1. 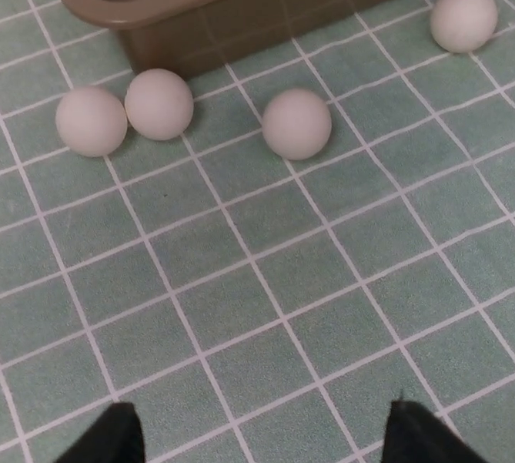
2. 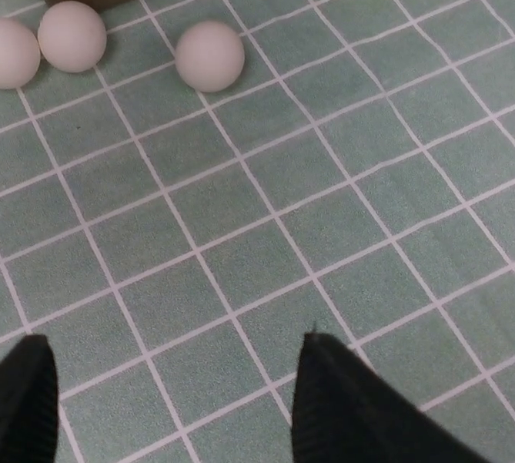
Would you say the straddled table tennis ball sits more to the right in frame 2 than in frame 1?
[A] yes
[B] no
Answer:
[B]
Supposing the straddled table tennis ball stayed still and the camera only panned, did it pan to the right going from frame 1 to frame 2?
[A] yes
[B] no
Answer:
[A]
